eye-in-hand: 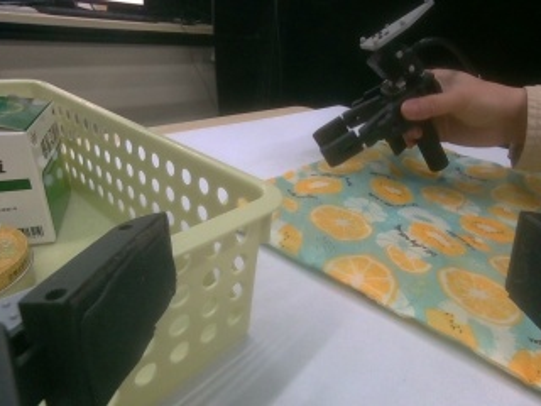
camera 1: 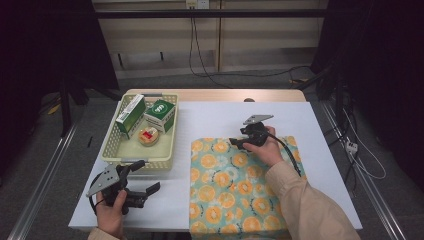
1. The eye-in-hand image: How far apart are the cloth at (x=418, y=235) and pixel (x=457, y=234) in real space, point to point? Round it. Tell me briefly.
Straight line: 4 cm.
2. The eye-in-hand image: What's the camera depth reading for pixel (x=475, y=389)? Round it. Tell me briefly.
About 17 cm from the camera.
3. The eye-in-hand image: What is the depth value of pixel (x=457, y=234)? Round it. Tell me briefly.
Roughly 30 cm from the viewpoint.
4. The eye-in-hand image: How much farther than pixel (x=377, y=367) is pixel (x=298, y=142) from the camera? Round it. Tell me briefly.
It's 32 cm farther away.
